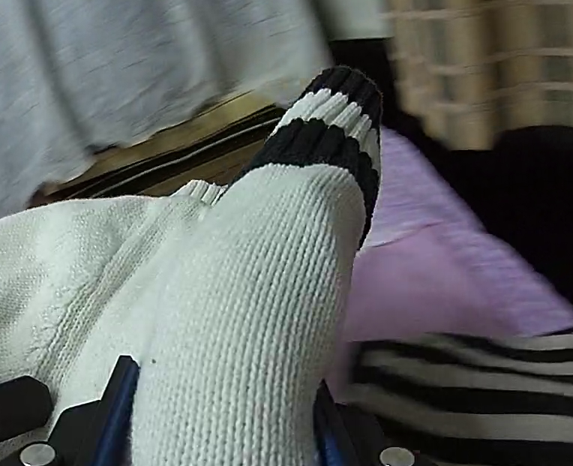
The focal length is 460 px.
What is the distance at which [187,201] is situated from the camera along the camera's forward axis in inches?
7.65

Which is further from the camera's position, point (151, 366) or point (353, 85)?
point (353, 85)

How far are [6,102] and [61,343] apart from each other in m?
0.671

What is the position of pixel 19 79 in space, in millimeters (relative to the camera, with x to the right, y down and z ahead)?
(-422, -256, 627)

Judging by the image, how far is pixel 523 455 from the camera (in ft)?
0.613

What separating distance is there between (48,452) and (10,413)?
2.81 inches

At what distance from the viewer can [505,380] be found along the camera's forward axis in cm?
22.7

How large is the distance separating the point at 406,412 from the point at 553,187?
1.123 ft

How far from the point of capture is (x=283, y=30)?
0.756m

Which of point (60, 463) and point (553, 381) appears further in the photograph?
point (553, 381)

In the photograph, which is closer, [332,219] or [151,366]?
[151,366]

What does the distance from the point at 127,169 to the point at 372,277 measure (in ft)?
1.669

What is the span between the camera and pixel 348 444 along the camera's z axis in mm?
84

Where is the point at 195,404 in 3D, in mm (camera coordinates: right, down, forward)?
(-17, 34, 84)

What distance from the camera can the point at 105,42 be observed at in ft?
2.154

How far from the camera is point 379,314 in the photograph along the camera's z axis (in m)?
0.371

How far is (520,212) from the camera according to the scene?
44.4 centimetres

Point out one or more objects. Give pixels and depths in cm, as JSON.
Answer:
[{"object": "striped garment", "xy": [517, 403], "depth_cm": 21.2}]
